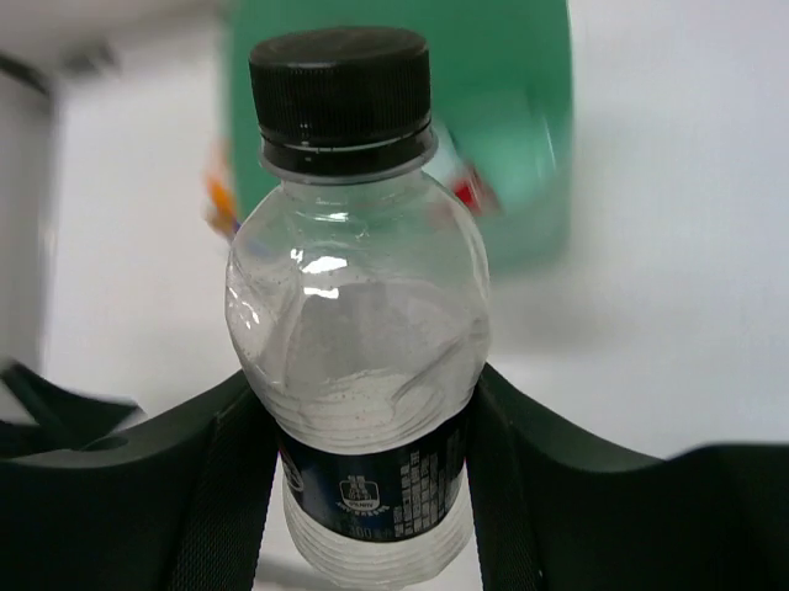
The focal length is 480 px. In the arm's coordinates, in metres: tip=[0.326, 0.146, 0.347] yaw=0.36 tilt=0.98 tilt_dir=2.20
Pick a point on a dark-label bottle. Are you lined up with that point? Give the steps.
Dark-label bottle: pixel (355, 333)
Where the gripper would land if it went straight down: (520, 334)
Gap right in the image ≈ 0.024 m (measured parallel to the ground, though from here the point appears left of the landing spot)
Gap up in the image ≈ 0.008 m
Image right, in the arm's axes = (cos(yaw), sin(yaw)) = (cos(0.36), sin(0.36)) = (0.936, 0.352)
Image up, in the arm's axes = (-sin(yaw), cos(yaw)) = (-0.352, 0.936)
Move = gap right · image right + gap up · image up = 0.024 · (0.936, 0.352) + 0.008 · (-0.352, 0.936) = (0.020, 0.016) m
New position = tip + move = (0.326, 0.146) + (0.020, 0.016) = (0.346, 0.162) m
Distance to move = √(0.020² + 0.016²) = 0.026 m
Lined up (within 0.02 m)? 0.026 ≥ 0.02, so no
